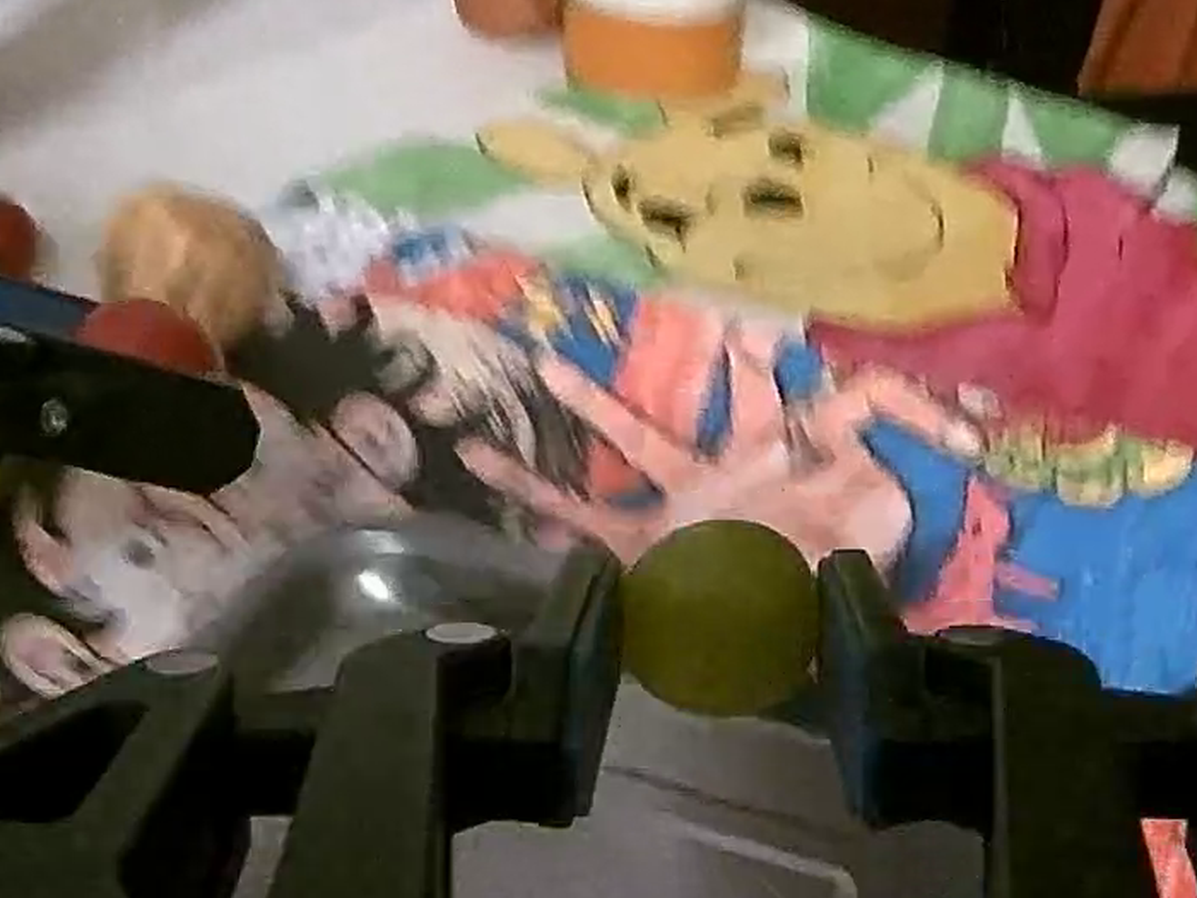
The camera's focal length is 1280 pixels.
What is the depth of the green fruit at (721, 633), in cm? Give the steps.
True span ≈ 2.1 cm
Endpoints: (721, 520), (721, 715)
Span in the image = 715 - 520 = 195 px
Distance from the camera = focal length × true span / span in the image = 1280 × 2.1 / 195 = 13.8 cm
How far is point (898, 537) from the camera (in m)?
0.311
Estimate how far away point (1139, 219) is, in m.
0.488
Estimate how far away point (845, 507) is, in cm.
32.1
